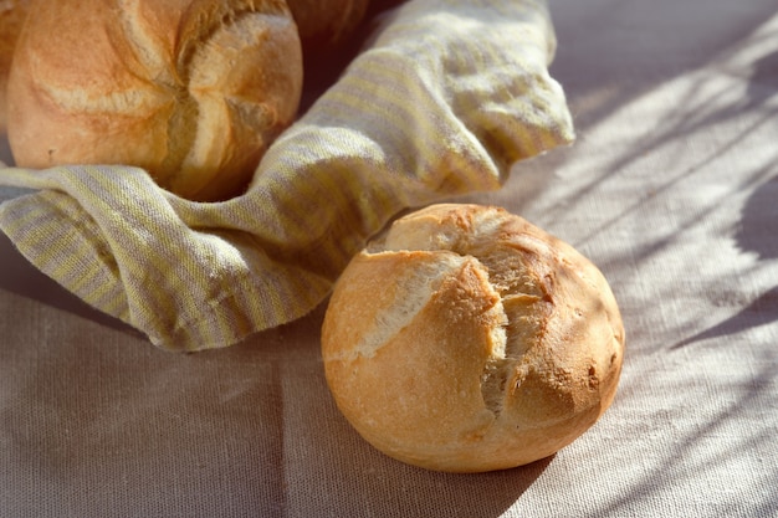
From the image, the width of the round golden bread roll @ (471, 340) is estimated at 9.7 cm.
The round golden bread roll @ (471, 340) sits 43.9 cm from the camera.
